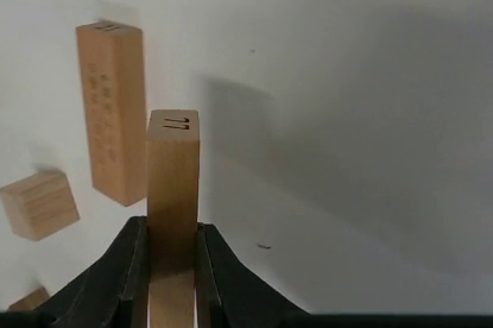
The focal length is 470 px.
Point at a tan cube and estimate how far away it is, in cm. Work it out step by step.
Location: (40, 206)
Edge pixels: (9, 217), (71, 194)
Size in the image = √((71 − 9)² + (217 − 194)²) = 66 px
True size ≈ 3.7 cm
Depth = focal length × true size / size in the image = 470 × 3.7 / 66 = 26.3 cm
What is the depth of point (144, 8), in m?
0.173
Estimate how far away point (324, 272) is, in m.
0.156
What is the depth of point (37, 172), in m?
0.279
